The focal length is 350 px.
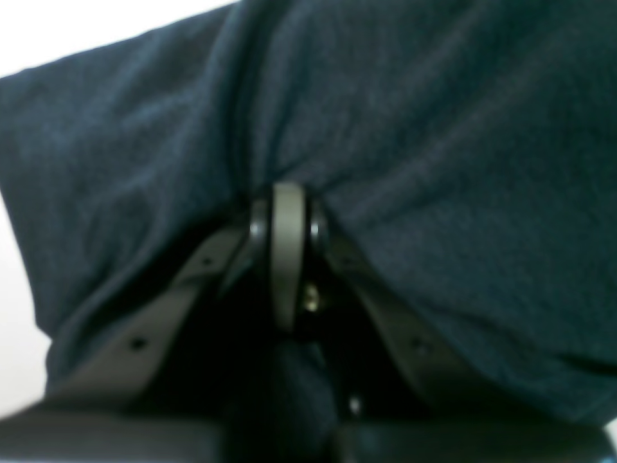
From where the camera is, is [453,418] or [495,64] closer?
[453,418]

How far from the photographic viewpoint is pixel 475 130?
11.9cm

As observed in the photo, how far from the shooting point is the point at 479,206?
0.12m

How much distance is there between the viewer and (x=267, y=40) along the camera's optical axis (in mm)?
116

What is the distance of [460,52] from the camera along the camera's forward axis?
11.8 cm

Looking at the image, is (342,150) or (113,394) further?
(342,150)

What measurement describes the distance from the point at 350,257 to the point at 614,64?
0.360ft

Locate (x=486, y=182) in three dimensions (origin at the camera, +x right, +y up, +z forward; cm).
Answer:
(5.9, 1.6, 12.1)

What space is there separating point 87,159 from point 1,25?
6.2cm

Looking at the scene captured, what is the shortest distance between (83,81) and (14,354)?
0.10 metres

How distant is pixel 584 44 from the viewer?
11.9 centimetres

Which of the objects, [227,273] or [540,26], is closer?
[227,273]

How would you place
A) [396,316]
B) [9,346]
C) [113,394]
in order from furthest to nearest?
1. [9,346]
2. [396,316]
3. [113,394]

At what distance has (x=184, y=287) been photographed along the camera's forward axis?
7.6cm

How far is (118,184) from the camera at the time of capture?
111 millimetres

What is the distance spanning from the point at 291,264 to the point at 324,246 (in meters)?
0.01

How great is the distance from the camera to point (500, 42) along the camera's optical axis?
12.0 cm

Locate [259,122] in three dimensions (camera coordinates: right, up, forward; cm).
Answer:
(-1.7, 3.7, 11.9)

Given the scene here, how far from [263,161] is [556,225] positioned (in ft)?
0.33

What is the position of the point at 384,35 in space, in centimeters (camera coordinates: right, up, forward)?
(2.5, 6.5, 11.9)

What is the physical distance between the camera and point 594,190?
0.405ft

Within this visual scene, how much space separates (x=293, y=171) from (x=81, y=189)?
7.1cm

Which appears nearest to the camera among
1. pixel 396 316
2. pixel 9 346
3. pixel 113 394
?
pixel 113 394
